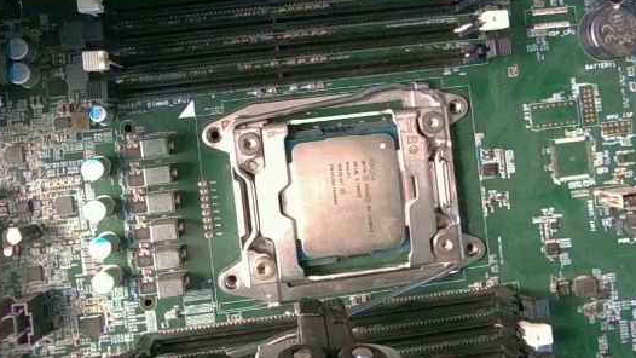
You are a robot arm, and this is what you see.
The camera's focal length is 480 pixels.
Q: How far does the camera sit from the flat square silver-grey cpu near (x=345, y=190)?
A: roughly 177 millimeters
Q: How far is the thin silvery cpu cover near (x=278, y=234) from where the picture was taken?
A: roughly 176 millimeters
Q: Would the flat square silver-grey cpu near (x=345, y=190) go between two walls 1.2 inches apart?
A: no
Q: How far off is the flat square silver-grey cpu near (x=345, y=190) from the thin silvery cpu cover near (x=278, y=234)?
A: roughly 29 millimeters
